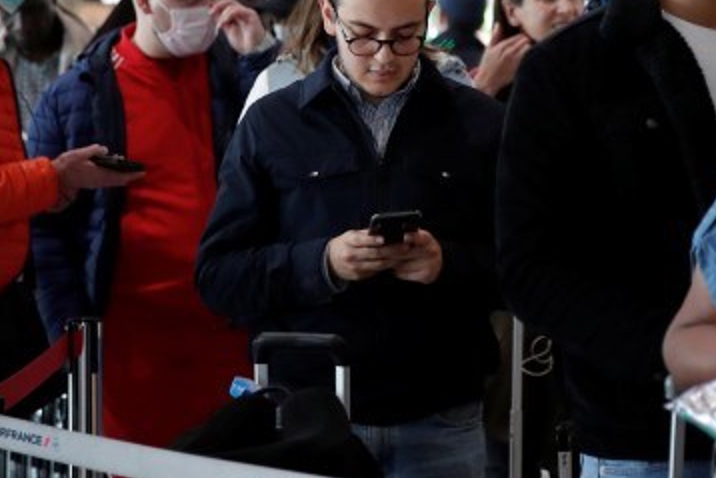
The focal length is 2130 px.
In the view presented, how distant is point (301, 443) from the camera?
318 cm

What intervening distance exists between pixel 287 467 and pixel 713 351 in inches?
34.4

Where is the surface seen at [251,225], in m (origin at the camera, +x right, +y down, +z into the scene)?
(-0.19, -0.03, 3.83)

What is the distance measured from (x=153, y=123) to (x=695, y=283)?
2.50m

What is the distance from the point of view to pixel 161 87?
497 centimetres

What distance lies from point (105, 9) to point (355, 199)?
23.9 metres

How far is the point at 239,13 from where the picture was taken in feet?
18.1

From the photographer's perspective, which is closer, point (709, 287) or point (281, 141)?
point (709, 287)

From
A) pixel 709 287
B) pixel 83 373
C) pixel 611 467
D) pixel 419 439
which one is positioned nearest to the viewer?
pixel 709 287

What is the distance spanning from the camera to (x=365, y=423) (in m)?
3.67

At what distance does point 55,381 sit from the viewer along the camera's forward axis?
443cm

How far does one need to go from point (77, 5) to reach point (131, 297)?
76.4ft

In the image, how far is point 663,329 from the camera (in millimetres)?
2854

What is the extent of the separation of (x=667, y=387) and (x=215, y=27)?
2.51m

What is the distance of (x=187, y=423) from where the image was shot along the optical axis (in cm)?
487

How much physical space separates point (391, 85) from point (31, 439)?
880 millimetres

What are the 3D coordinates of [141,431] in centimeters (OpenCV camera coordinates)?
(-49, 43, 487)

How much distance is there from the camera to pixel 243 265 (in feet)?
12.3

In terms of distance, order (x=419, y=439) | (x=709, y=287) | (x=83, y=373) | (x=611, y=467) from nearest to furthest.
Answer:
(x=709, y=287)
(x=611, y=467)
(x=419, y=439)
(x=83, y=373)

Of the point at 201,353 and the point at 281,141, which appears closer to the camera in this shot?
the point at 281,141

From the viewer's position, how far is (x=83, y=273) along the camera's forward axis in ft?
16.3

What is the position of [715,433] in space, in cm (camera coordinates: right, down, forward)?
(40, 22, 239)

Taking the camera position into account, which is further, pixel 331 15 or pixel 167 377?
pixel 167 377
